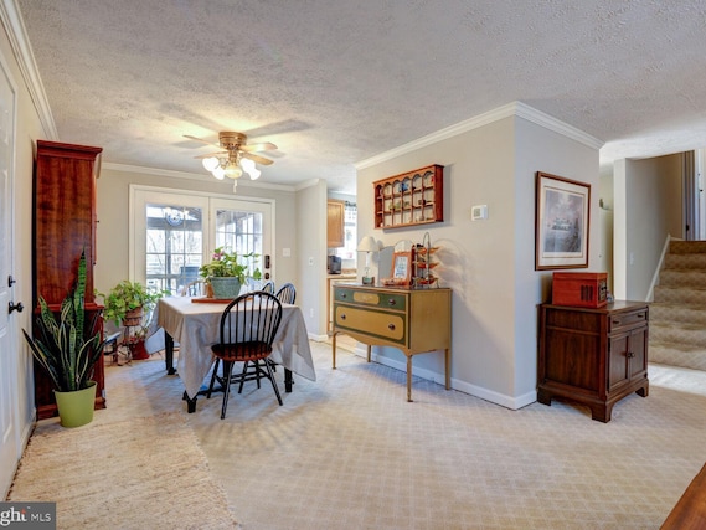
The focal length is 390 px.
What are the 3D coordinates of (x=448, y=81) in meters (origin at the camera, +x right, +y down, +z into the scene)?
(0.63, -1.20, 2.52)

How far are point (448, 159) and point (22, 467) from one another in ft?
11.8

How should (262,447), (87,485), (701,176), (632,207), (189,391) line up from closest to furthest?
(87,485)
(262,447)
(189,391)
(632,207)
(701,176)

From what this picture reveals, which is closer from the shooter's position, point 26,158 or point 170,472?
point 170,472

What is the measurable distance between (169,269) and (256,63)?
3512mm

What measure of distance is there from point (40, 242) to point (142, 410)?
1399 mm

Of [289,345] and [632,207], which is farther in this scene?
[632,207]

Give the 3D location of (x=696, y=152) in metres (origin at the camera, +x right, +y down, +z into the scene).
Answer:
(5.58, -1.83, 6.09)

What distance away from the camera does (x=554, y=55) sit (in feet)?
7.13

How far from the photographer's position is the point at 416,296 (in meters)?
3.15

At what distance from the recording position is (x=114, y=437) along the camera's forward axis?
2.51m

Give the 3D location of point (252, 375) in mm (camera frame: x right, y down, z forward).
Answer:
(-962, 1063, 3776)

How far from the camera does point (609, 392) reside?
2.69m

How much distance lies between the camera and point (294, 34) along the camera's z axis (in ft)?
6.70

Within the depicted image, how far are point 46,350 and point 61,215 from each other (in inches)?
37.5

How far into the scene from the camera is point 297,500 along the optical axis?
185 centimetres

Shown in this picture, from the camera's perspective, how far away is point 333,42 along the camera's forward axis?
2.10 metres

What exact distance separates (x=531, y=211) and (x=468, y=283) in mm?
775

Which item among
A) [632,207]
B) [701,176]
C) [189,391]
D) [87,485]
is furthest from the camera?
[701,176]

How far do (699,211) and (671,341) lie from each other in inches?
125

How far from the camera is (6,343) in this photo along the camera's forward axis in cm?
205

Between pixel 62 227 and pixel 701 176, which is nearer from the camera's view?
pixel 62 227

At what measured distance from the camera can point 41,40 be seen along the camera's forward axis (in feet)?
7.04
